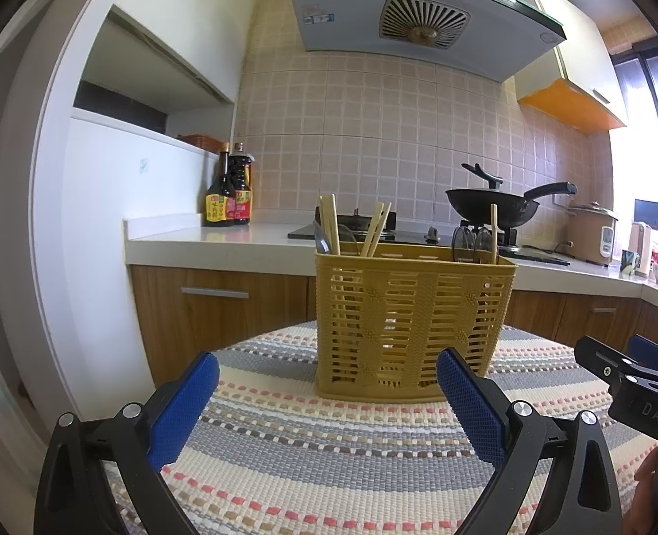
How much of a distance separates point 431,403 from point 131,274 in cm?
60.6

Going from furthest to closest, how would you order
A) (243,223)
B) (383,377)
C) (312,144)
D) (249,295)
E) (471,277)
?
(312,144)
(243,223)
(249,295)
(383,377)
(471,277)

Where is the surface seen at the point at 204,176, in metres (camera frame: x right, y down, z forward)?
(-0.410, -0.304, 0.801)

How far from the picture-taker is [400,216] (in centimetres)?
101.9

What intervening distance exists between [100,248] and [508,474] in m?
0.60

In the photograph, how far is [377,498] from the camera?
13.9 centimetres

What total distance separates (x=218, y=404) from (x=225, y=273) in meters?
0.28

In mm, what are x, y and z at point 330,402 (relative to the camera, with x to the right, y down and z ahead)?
(2, 134, 248)

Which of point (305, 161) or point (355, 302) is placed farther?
point (305, 161)

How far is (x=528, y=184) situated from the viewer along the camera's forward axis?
0.95 m

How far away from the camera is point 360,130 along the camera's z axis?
957 millimetres

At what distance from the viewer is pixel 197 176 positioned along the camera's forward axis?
2.483 ft

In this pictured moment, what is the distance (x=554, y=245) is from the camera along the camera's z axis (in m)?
0.99

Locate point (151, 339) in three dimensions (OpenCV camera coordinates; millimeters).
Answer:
(-413, 162, 521)

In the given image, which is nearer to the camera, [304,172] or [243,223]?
[243,223]

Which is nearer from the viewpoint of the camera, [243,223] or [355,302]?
[355,302]

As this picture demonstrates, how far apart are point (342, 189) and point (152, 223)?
2.248ft

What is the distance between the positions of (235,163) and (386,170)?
1.831 ft

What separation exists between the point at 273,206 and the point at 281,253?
0.64 m

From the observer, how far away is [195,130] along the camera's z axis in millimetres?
943

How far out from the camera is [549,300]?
460 mm

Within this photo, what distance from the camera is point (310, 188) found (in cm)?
101.3

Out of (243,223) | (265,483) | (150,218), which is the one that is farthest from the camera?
(243,223)
